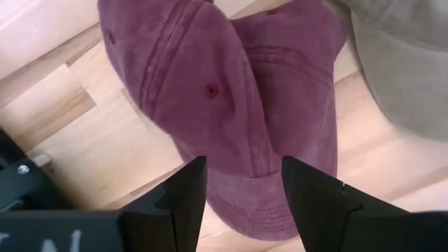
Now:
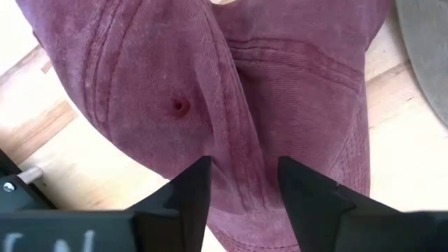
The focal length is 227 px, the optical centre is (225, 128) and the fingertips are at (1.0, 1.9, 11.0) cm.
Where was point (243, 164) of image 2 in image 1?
[256, 132]
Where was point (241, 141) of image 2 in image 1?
[255, 116]
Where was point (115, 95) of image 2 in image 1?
[168, 79]
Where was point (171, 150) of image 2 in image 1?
[199, 123]
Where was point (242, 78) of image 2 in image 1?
[253, 73]
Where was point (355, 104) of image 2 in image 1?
[327, 97]
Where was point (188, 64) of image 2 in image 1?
[220, 60]
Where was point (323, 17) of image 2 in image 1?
[307, 34]
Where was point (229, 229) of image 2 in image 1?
[233, 195]
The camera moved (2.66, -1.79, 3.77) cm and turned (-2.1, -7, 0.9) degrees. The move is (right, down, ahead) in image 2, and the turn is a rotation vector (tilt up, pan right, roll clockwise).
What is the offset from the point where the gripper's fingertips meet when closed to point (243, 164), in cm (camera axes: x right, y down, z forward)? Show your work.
Match in image 1: (256, 132)
Lens distortion: small
Without the rotation = (256, 132) rotated by (2.1, 7, -0.9) degrees = (285, 123)
Disparity in x = 285 − 243 = 42 px
Pixels from centre = 285 − 225 = 60 px
Depth = (focal length × move right − pixels from centre × move ahead) / disparity = (227 × 2.66 − 60 × 3.77) / 42 = (603.82 − 226.2) / 42 = 377.62 / 42 = 9.0 cm
Right of the camera = (x − centre x) × depth / focal length = (243 − 225) × 9.0 / 227 = 0.7 cm
Down from the camera = (y − centre y) × depth / focal length = (164 − 128) × 9.0 / 227 = 1.4 cm
Offset = (right, down, depth) − fingertips = (0.7, 1.4, 9.0) − (1.0, 1.9, 11.0) = (-0.3, -0.5, -2.0) cm
Between the fingers? maybe
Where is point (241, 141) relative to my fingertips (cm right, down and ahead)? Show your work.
Match in image 1: (255, 116)
Lens distortion: small
Without the rotation = (255, 116) rotated by (2.1, 7, -0.9) degrees = (284, 107)
Disparity in x = 284 − 241 = 43 px
Pixels from centre = 284 − 225 = 59 px
Depth = (focal length × move right − pixels from centre × move ahead) / disparity = (227 × 2.66 − 59 × 3.77) / 43 = (603.82 − 222.43) / 43 = 381.39 / 43 = 8.9 cm
Right of the camera = (x − centre x) × depth / focal length = (241 − 225) × 8.9 / 227 = 0.6 cm
Down from the camera = (y − centre y) × depth / focal length = (141 − 128) × 8.9 / 227 = 0.5 cm
Offset = (right, down, depth) − fingertips = (0.6, 0.5, 8.9) − (1.0, 1.9, 11.0) = (-0.4, -1.4, -2.1) cm
Between the fingers? no
